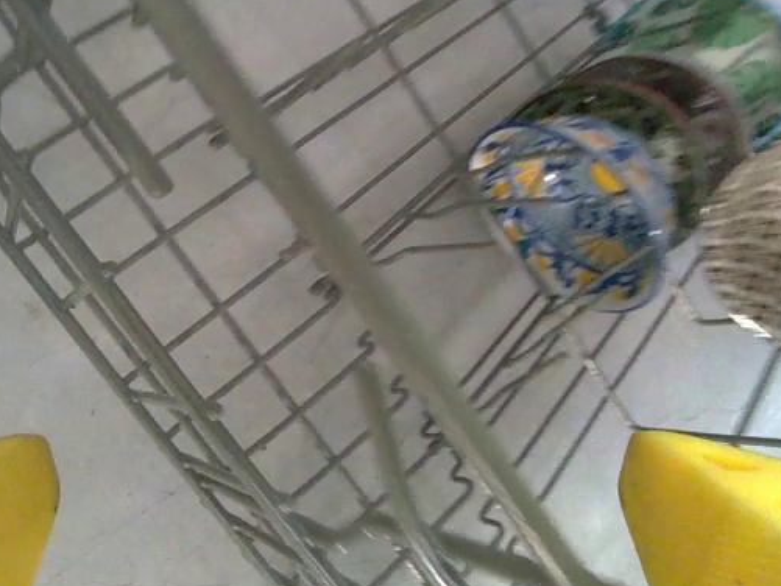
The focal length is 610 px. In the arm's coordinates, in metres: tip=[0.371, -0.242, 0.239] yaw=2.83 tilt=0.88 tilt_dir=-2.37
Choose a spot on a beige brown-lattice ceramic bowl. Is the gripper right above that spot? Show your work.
Beige brown-lattice ceramic bowl: at (772, 217)
Where the gripper would land: (100, 437)
Offset right in the image ≈ 0.221 m
Offset up in the image ≈ 0.083 m
Image right, in the arm's axes = (cos(yaw), sin(yaw)) = (cos(2.83), sin(2.83)) = (-0.952, 0.307)
Image up, in the arm's axes = (-sin(yaw), cos(yaw)) = (-0.307, -0.952)
Move = offset right × image right + offset up × image up = 0.221 × (-0.952, 0.307) + 0.083 × (-0.307, -0.952) = (-0.236, -0.011) m
New position = tip + move = (0.371, -0.242) + (-0.236, -0.011) = (0.135, -0.253) m
Length of the move = √((-0.236)² + (-0.011)²) = 0.236 m
Lined up (within 0.02 m)? 0.236 ≥ 0.02, so no
